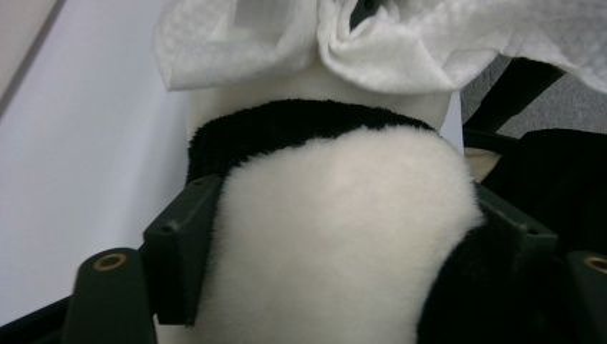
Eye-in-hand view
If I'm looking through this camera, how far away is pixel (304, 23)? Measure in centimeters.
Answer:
8.4
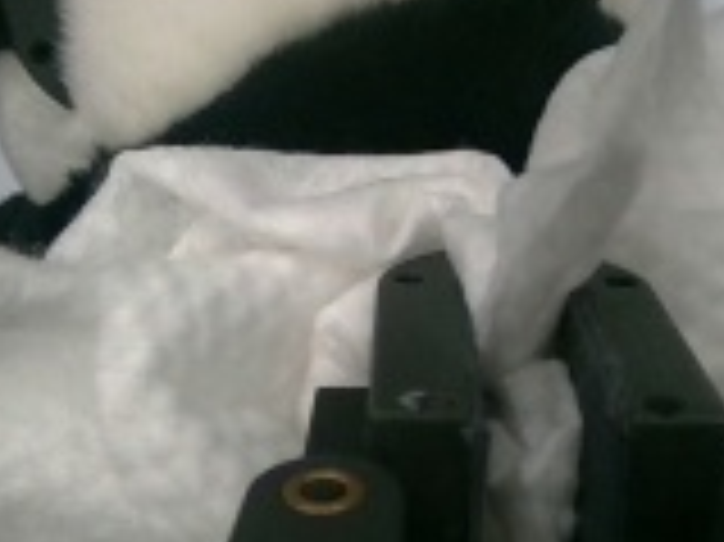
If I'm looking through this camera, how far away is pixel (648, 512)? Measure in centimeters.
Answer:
7.2
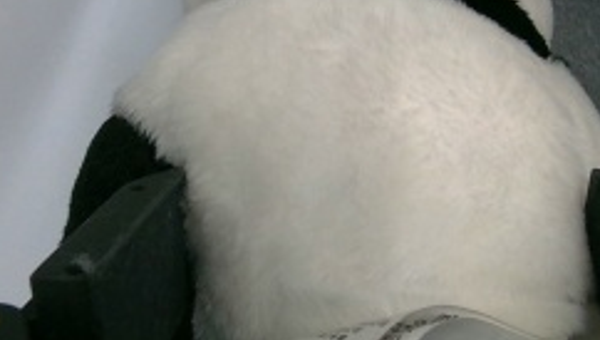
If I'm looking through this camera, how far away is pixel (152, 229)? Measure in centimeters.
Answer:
8.5
